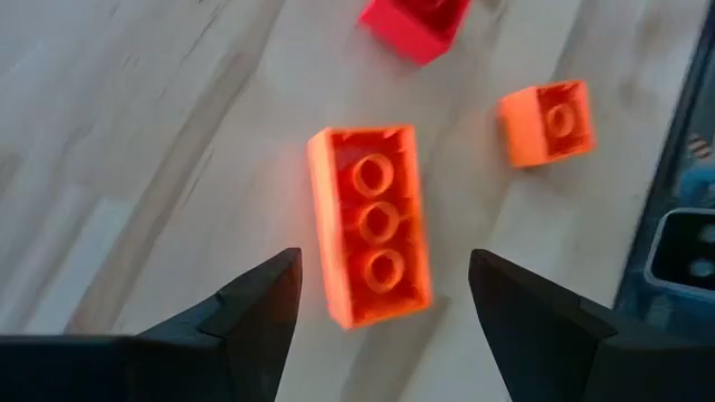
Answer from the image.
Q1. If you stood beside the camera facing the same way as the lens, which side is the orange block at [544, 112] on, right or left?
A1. Right.

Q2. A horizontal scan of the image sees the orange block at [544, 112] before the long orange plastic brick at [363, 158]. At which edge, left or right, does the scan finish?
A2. Left.

